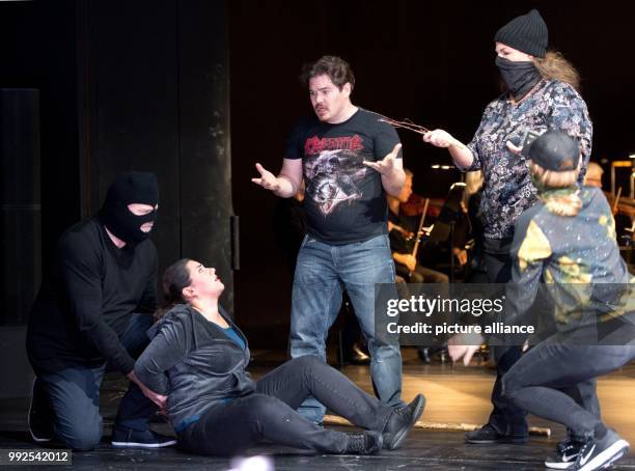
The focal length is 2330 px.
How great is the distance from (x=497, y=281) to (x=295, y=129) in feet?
4.07

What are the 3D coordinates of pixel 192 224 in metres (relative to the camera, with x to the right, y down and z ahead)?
(-0.69, -0.06, 12.91)

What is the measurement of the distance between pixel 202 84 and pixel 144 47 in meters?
0.46

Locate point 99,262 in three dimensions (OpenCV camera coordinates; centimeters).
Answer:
(-87, 11, 931)

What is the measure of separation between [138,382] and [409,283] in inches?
253

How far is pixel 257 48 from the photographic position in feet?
57.7

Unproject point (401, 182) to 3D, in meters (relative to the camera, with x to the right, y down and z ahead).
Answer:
(0.34, -0.22, 9.55)

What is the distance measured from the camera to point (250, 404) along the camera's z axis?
854 centimetres

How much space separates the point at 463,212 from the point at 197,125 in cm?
342

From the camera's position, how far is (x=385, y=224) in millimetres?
9815

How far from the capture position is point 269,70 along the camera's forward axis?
1781cm

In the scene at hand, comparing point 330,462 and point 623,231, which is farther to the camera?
point 623,231

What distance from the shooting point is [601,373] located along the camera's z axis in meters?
8.23

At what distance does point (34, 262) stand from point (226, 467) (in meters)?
3.92

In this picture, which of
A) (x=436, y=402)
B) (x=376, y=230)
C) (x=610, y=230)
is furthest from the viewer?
(x=436, y=402)

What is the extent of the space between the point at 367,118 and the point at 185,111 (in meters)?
3.22

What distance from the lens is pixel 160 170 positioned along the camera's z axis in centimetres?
1271

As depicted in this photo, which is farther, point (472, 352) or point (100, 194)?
point (100, 194)

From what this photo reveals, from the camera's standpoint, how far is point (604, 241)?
8135 millimetres

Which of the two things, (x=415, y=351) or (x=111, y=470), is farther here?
(x=415, y=351)

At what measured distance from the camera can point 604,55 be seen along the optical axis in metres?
19.6

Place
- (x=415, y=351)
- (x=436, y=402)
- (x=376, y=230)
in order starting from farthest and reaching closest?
(x=415, y=351) > (x=436, y=402) > (x=376, y=230)

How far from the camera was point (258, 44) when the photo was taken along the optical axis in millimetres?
17601
